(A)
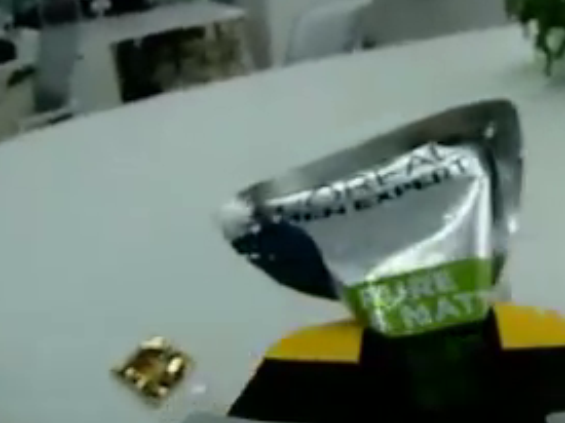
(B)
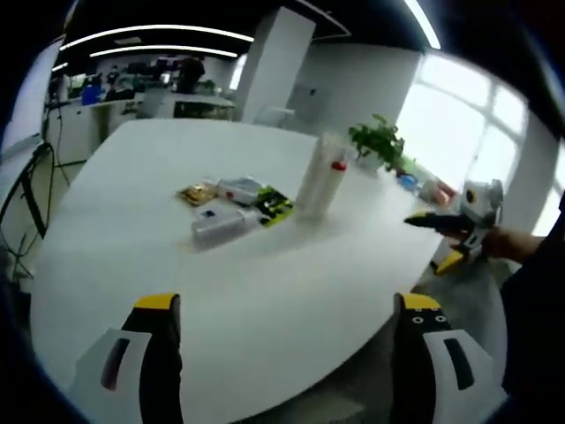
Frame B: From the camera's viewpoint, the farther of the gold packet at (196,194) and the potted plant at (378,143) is the potted plant.
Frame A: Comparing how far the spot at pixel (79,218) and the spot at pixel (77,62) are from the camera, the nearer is the spot at pixel (79,218).
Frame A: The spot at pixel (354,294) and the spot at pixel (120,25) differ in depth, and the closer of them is the spot at pixel (354,294).
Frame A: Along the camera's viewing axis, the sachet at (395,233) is 98 mm out.
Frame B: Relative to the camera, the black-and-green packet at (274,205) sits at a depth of 399 mm.
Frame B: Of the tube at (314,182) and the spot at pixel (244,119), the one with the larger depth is the spot at pixel (244,119).
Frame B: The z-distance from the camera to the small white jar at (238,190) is 359 mm.
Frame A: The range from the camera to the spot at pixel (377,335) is 97 mm.
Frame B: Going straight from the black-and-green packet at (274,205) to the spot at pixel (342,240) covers 162 mm.
